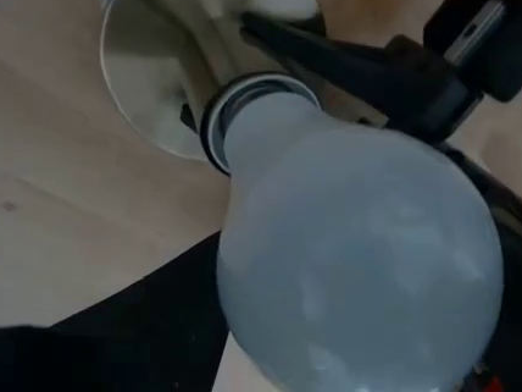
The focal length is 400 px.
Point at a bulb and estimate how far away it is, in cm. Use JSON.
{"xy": [359, 263], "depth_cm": 6.5}
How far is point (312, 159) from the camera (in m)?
0.07
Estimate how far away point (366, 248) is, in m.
0.07
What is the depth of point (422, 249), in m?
0.07
